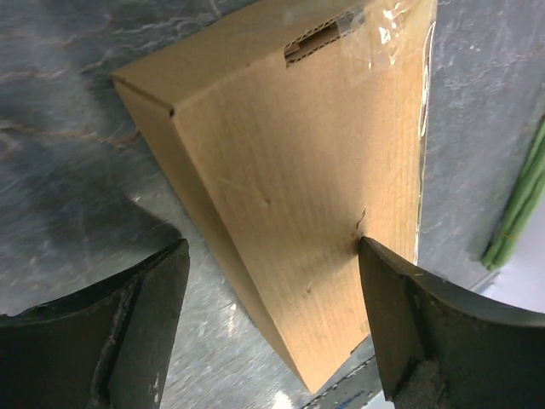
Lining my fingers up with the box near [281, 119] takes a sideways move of 0.3 cm to the right.
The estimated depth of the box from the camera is 8.7 cm.
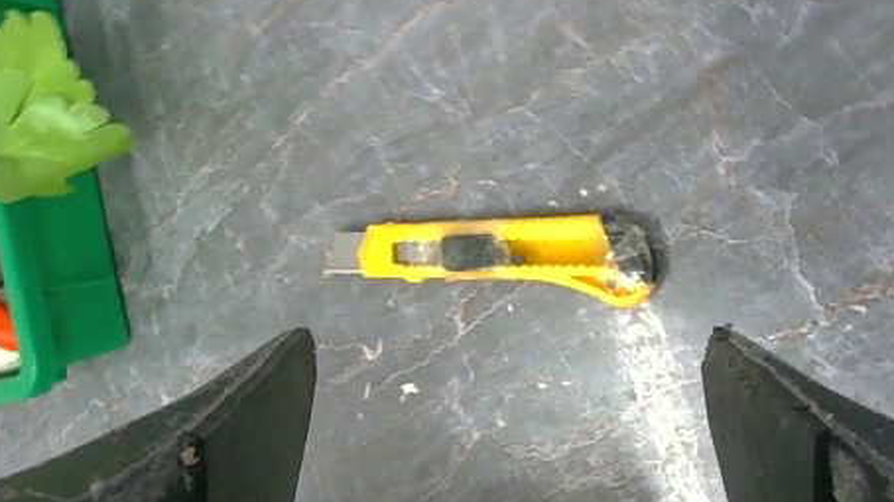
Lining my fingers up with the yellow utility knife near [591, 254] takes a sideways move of 2.9 cm to the right.
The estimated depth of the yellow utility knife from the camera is 27.8 cm.
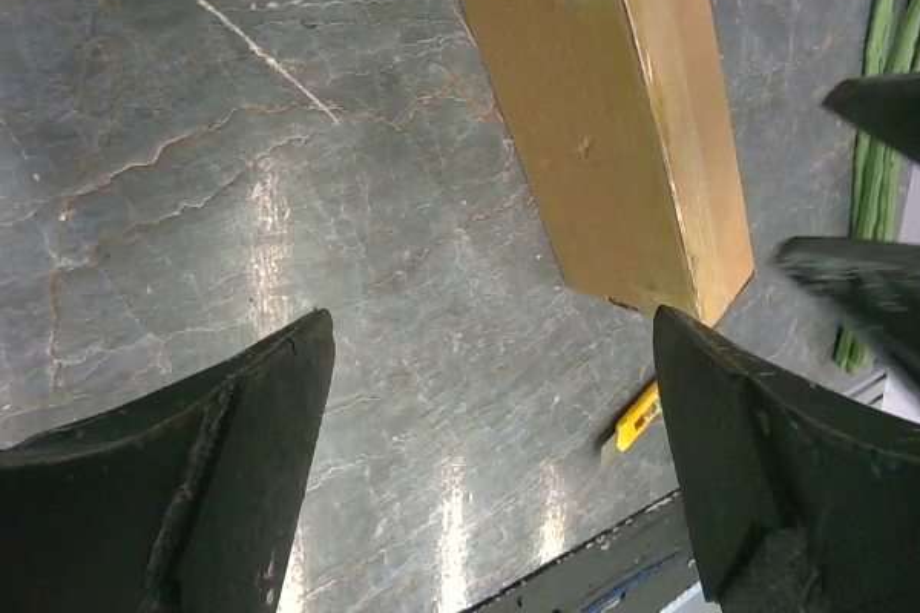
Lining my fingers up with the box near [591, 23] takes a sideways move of 3.8 cm to the right.
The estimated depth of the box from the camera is 22.8 cm.
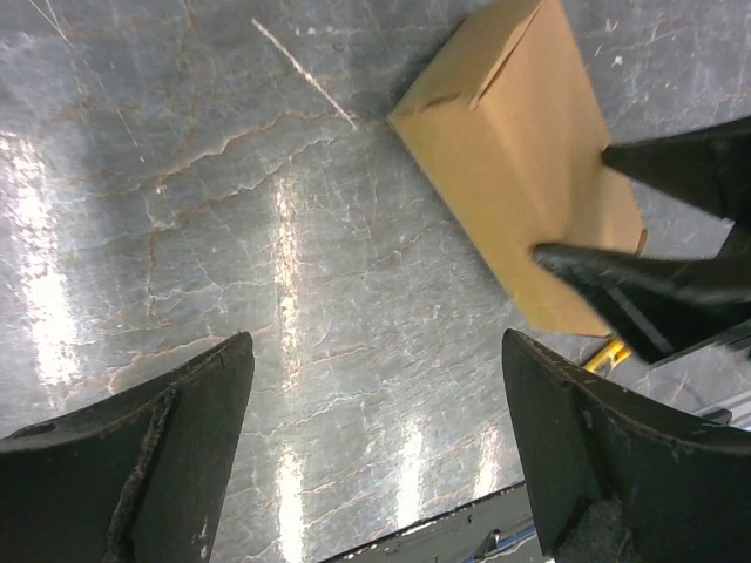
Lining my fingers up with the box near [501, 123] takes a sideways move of 5.4 cm to the right.
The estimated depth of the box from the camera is 19.7 cm.
